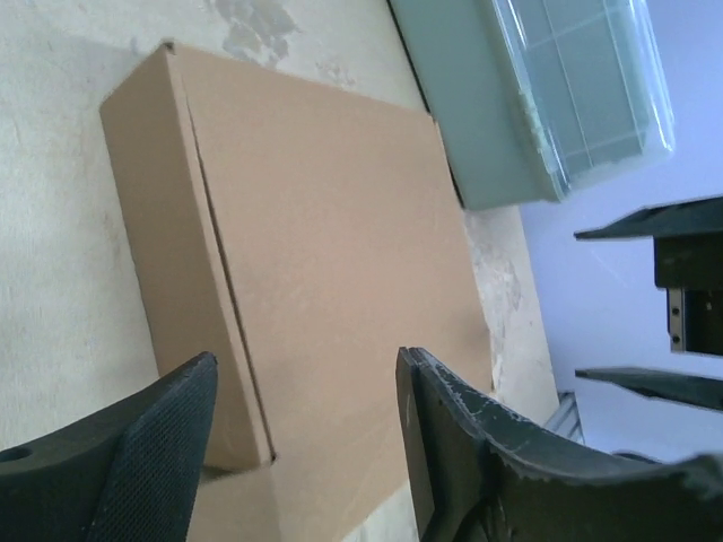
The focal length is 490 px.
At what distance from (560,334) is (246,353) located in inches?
27.84

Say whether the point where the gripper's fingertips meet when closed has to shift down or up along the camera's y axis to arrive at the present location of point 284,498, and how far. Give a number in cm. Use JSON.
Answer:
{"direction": "down", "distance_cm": 7.1}

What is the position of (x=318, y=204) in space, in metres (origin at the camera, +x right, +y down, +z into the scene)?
(-0.023, -0.035, 0.259)

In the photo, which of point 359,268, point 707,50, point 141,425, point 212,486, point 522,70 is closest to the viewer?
point 141,425

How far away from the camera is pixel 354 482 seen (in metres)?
0.243

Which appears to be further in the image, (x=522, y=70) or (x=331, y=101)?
(x=522, y=70)

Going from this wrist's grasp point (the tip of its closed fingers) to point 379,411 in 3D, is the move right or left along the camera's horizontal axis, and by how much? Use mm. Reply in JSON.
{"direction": "right", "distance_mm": 24}

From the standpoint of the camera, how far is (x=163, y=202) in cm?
21.0

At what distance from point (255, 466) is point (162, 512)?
101 mm

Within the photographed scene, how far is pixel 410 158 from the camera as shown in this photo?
14.14 inches

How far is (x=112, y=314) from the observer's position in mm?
219

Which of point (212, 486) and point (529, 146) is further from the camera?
point (529, 146)

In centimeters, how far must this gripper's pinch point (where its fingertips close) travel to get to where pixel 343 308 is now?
11.2

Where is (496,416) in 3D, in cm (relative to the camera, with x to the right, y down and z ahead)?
(2.7, 2.9, 9.7)

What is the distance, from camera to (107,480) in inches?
3.01

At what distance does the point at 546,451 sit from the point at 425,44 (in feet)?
1.688

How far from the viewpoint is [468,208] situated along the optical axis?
0.579m

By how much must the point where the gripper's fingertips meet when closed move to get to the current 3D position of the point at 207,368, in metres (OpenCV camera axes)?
(-0.029, 0.002, -0.014)

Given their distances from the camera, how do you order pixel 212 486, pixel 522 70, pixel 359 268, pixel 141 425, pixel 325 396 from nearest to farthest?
pixel 141 425
pixel 212 486
pixel 325 396
pixel 359 268
pixel 522 70

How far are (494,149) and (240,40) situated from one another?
30.0 centimetres

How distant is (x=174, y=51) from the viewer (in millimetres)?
202

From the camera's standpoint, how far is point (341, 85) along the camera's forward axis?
0.420 metres

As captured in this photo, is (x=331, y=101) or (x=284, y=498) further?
(x=331, y=101)

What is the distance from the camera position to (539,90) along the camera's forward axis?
480mm

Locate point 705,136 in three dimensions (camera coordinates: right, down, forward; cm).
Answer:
(47.1, -18.5, 68.1)

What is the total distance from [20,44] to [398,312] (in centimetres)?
23.6

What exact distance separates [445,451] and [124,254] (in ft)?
0.612
